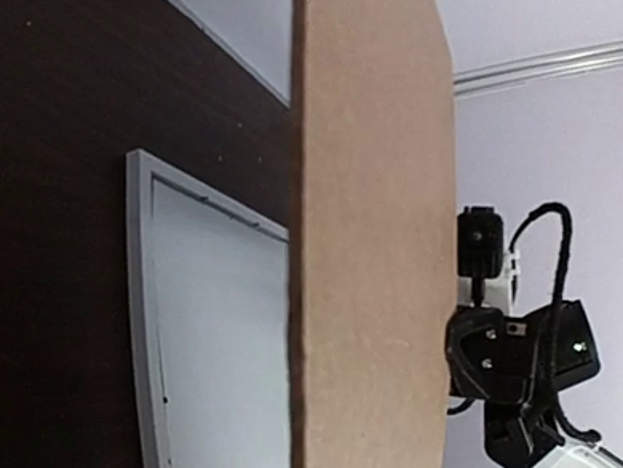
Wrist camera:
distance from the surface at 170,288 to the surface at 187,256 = 44 millimeters
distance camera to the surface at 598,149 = 806 millimeters
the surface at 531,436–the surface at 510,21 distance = 591 millimeters
